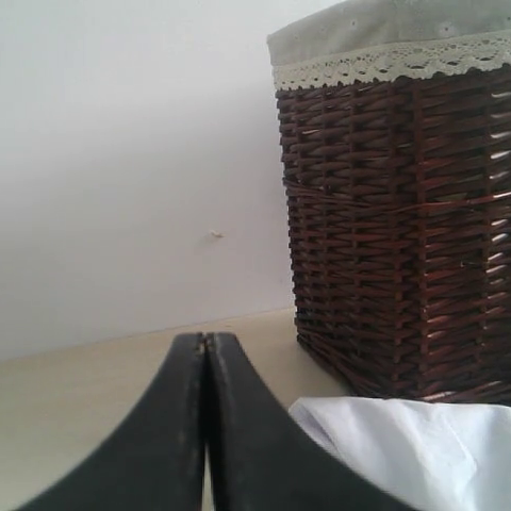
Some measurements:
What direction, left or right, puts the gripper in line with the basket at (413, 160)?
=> right
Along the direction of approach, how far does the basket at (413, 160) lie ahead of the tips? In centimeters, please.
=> 28.8
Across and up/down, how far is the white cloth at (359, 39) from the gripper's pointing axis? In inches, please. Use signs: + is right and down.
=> (4.9, -2.7)
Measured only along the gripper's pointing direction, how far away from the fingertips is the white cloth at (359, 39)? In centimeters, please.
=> 34.9
